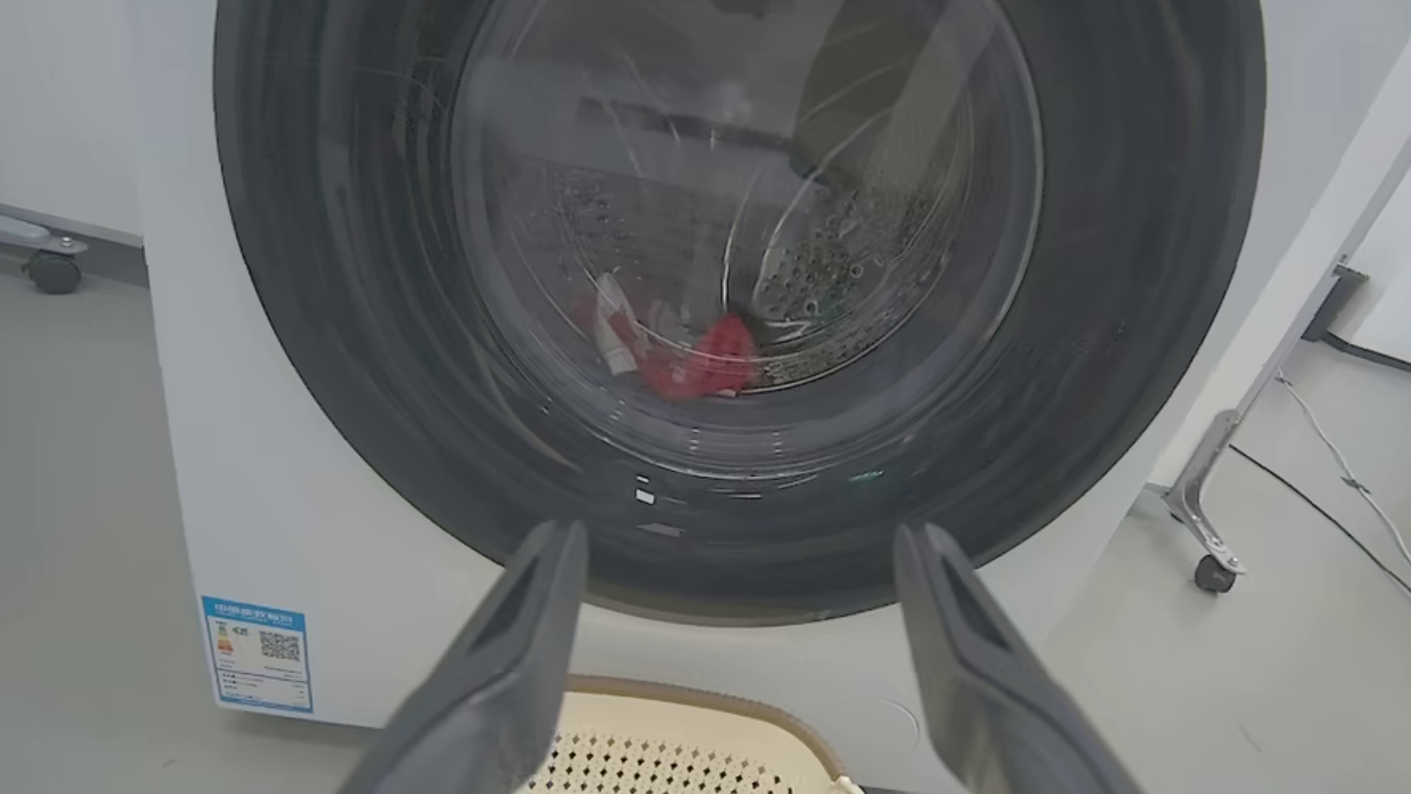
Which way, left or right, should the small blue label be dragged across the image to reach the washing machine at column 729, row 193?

Right.

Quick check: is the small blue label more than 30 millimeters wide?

Yep.

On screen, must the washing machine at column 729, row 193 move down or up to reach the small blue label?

Down.

